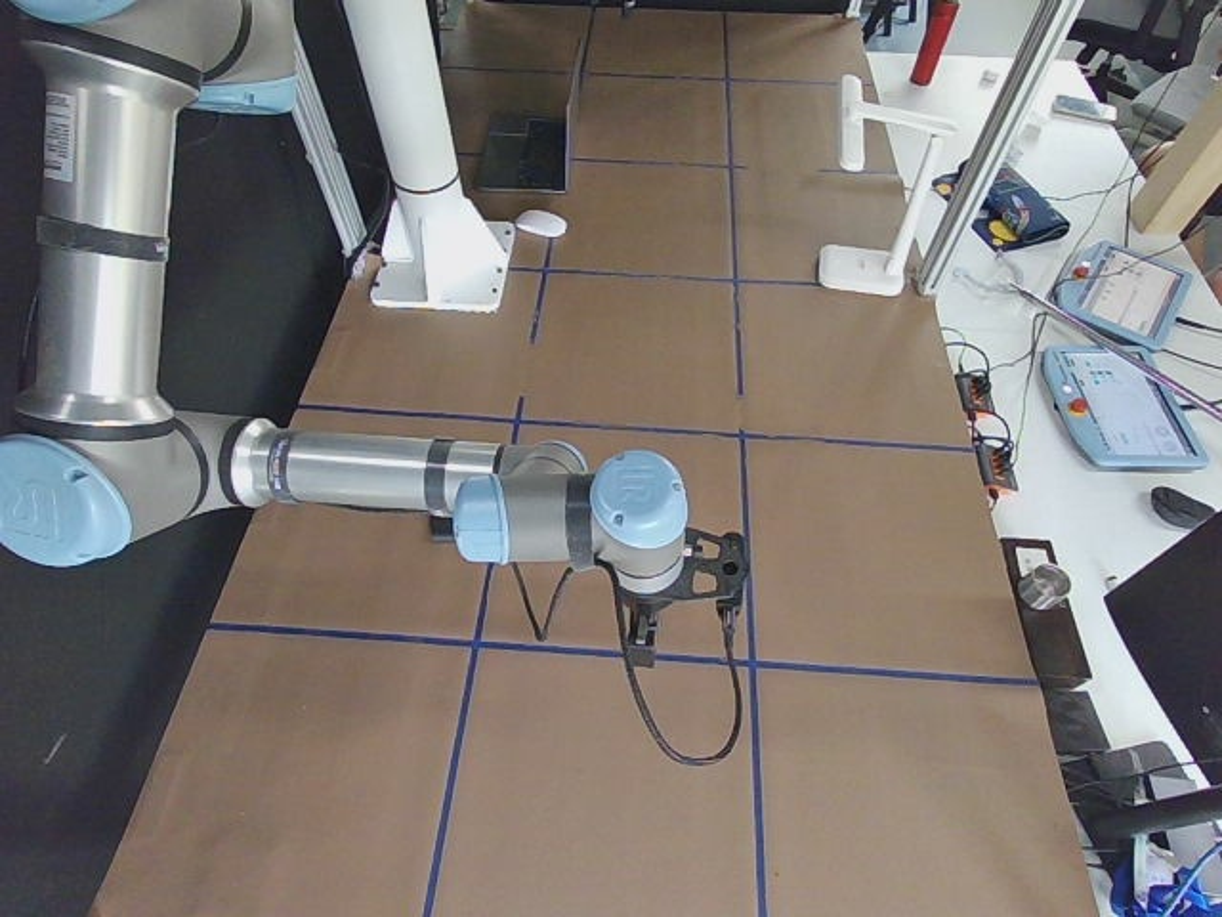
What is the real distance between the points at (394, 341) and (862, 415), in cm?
88.9
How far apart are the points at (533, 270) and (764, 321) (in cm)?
49.0
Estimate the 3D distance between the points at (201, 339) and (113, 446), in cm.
60.3
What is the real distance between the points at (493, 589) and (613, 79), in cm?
151.4
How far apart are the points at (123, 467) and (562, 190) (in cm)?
124.3
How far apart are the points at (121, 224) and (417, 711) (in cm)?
69.1
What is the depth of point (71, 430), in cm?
56.6
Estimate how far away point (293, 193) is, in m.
1.381
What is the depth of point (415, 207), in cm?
131.0
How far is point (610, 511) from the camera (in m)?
0.548
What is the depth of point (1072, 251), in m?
1.675
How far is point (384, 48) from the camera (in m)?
1.063
